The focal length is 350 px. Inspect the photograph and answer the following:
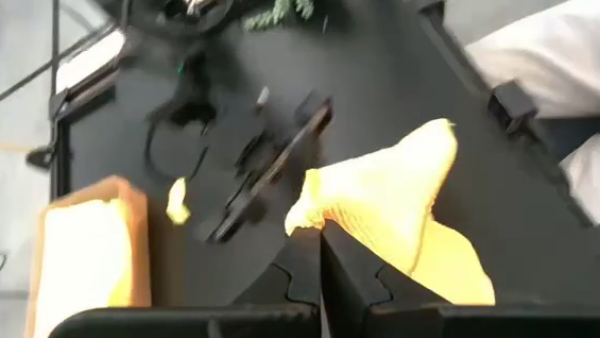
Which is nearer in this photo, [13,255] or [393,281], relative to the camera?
[393,281]

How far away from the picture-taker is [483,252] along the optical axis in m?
0.38

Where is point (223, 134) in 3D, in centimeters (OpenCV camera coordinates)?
(-7.2, -3.2, 32.3)

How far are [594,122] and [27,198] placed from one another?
2.68 meters

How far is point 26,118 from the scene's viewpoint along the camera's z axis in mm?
2369

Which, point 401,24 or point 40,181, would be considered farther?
point 40,181

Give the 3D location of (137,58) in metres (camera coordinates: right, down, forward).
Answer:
(-0.138, -0.094, 0.289)

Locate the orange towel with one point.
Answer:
[304,213]

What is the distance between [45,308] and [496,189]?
0.63m

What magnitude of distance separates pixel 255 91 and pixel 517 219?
41.1 cm

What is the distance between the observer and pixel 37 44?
2637 millimetres

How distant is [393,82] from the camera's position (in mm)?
489

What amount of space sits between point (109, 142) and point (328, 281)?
0.69m

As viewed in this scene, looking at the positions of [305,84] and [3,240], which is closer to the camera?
[305,84]

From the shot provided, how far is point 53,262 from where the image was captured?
49.8cm

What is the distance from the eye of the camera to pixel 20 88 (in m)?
2.52

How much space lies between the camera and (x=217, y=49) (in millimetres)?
645

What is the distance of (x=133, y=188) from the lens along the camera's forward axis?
1.781ft
